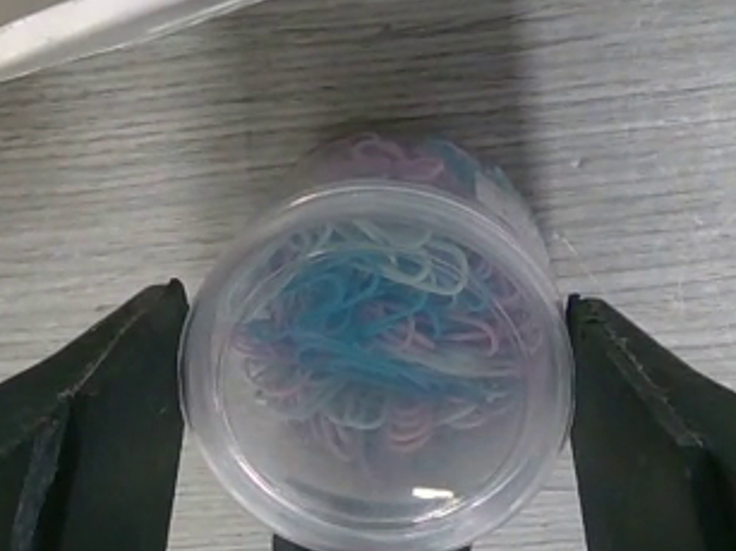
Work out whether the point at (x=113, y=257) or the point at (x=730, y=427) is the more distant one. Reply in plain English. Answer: The point at (x=113, y=257) is the farther one.
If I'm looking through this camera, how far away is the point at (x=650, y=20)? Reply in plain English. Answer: 16.7 centimeters, roughly.
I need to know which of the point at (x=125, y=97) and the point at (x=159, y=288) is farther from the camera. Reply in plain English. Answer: The point at (x=125, y=97) is deeper.
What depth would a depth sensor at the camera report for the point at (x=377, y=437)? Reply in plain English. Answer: The point at (x=377, y=437) sits about 14.9 centimeters away.
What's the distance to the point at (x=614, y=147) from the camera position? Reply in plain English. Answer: Around 17.6 centimeters.
